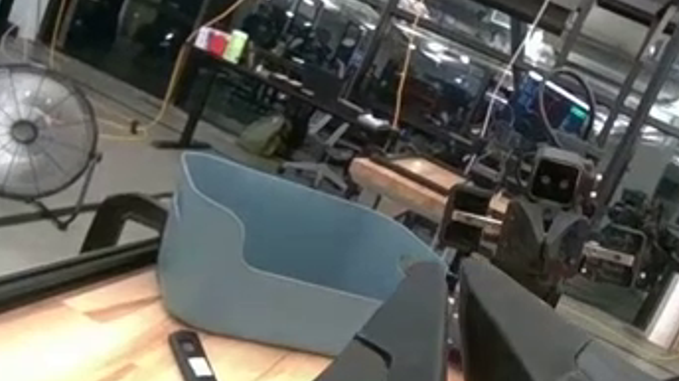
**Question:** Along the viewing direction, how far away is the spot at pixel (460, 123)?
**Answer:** 178.6 in

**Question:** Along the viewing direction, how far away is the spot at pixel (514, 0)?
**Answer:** 175.7 in

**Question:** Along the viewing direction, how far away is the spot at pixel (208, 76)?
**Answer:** 190.4 in

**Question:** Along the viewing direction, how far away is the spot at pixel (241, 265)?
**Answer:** 21.0 in

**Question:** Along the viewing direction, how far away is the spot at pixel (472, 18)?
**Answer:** 178.7 in

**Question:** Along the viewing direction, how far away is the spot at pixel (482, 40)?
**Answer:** 178.4 in

